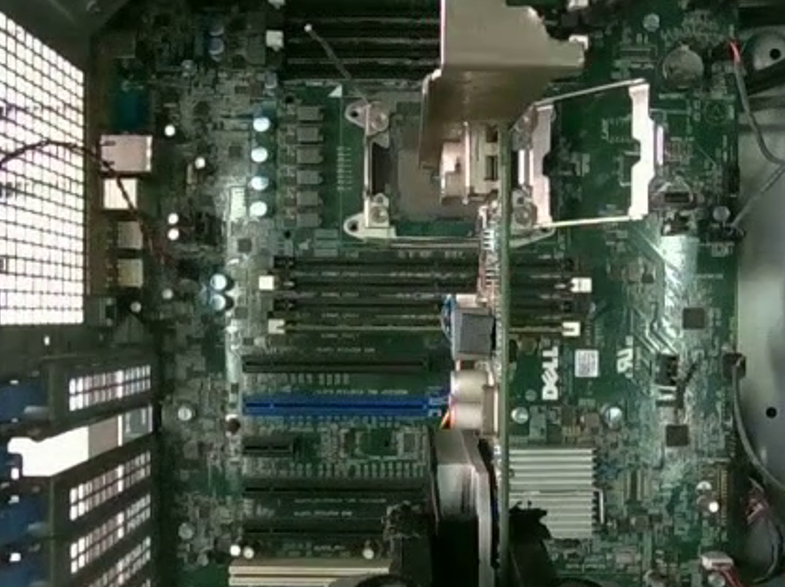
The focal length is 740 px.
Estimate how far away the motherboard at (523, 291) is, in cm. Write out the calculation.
Real size: about 29.6 cm
Opposite edges: (134, 303), (734, 286)
Size in the image = sqrt((734 - 134)^2 + (303 - 286)^2) = 600 px
Depth = focal length * real size / size in the image = 740 * 29.6 / 600 = 36.5 cm
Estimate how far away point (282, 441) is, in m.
0.357
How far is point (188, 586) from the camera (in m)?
0.367
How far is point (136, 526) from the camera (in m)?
0.335
